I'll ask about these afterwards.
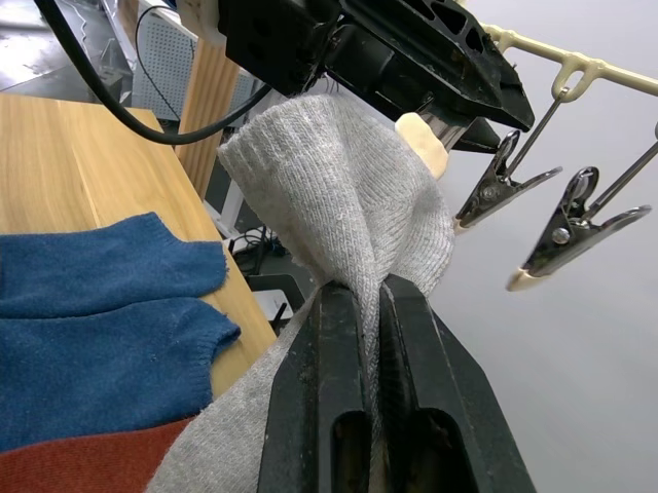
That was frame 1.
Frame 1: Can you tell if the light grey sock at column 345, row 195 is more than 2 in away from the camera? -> Yep.
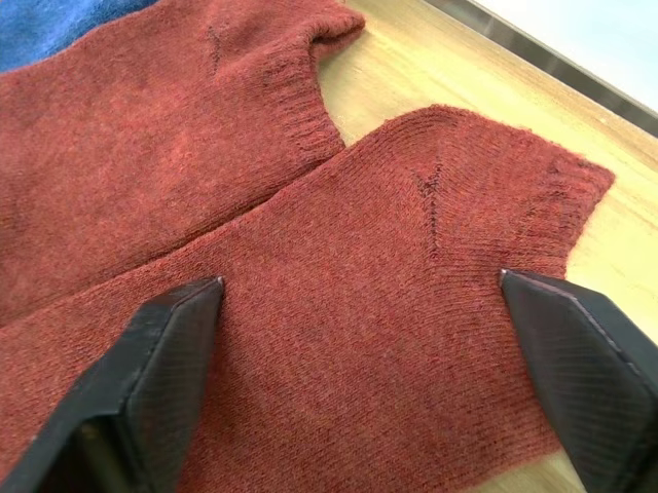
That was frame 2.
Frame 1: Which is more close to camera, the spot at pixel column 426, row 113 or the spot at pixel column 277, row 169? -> The spot at pixel column 277, row 169 is closer.
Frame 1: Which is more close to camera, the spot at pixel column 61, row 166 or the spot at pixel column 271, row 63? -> Closer: the spot at pixel column 271, row 63
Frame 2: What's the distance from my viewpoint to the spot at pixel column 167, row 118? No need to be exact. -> The spot at pixel column 167, row 118 sits about 5 in away.
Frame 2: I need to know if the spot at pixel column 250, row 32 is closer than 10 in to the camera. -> Yep.
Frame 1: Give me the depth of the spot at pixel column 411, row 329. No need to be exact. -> Estimated at 3 in.
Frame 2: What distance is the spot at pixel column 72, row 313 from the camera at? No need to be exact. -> Somewhere near 4 in.
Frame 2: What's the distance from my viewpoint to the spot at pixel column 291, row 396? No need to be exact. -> Its depth is about 4 in.
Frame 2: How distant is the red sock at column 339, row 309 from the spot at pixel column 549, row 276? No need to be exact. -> Approximately 2 in.
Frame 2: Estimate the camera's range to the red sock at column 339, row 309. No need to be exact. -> I'd say 4 in.
